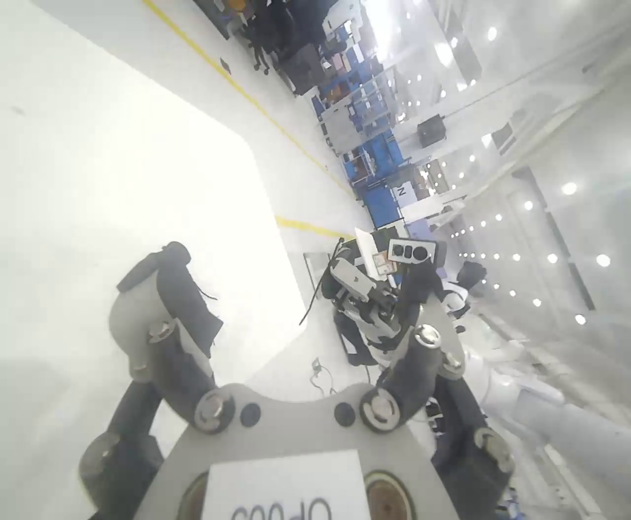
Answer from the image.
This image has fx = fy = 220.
[request] Which lies at the greater depth: the spot at pixel <465, 447> or the spot at pixel <424, 82>?
Options: the spot at pixel <424, 82> | the spot at pixel <465, 447>
[reply] the spot at pixel <424, 82>
[request] What depth does the camera see the spot at pixel <462, 48> at?
Options: 2.13 metres | 4.80 metres | 3.20 metres
[reply] 4.80 metres
[request] What's the straight distance from the spot at pixel <424, 82> over to the spot at pixel <465, 447>?
Options: 3.83 metres | 13.79 metres | 2.02 metres | 7.27 metres
[reply] 7.27 metres
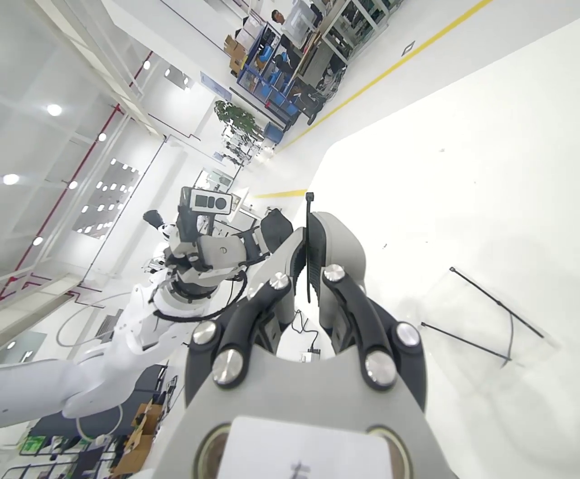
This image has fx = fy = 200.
[request] Which lies at the greater depth: the spot at pixel <409, 328> or the spot at pixel <81, 109>?
Options: the spot at pixel <81, 109> | the spot at pixel <409, 328>
[reply] the spot at pixel <81, 109>
[request] What depth does the camera see the spot at pixel <257, 72> at?
Options: 3.92 metres | 7.60 metres | 14.74 metres
[reply] 3.92 metres
[request] What's the straight distance from the spot at pixel <456, 140> over to the spot at pixel <81, 109>?
Options: 14.55 metres | 7.34 metres
[reply] 7.34 metres
